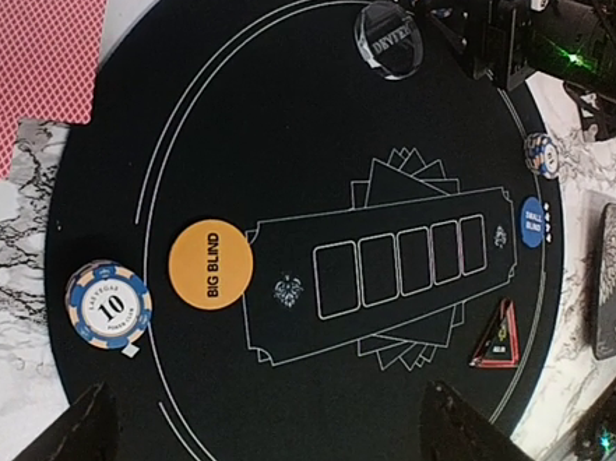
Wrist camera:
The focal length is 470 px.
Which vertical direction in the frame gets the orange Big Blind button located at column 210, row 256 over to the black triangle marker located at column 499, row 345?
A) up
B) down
B
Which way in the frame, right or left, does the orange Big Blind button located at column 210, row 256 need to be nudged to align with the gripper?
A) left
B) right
B
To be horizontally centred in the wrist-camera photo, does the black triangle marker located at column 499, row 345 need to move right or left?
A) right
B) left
B
